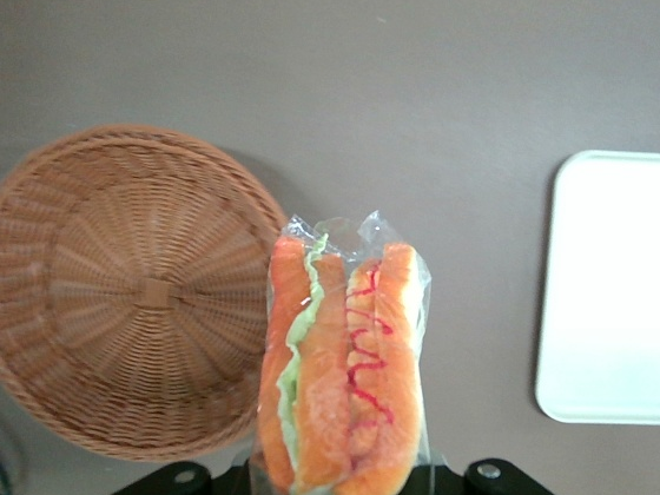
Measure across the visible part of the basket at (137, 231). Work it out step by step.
True size ≈ 28.9 cm
Opposite edges: (104, 454), (154, 129)
Size in pixels = √((154 − 104)² + (454 − 129)²) = 329 px
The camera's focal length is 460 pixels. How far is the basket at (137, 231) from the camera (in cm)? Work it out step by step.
Distance from the camera = focal length × true size / size in pixels = 460 × 28.9 / 329 = 40.4 cm
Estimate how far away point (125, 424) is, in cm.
42.5
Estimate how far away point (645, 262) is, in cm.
44.3
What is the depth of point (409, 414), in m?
0.107
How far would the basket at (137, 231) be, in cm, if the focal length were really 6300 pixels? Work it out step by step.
Distance from the camera = focal length × true size / size in pixels = 6300 × 28.9 / 329 = 553.4 cm
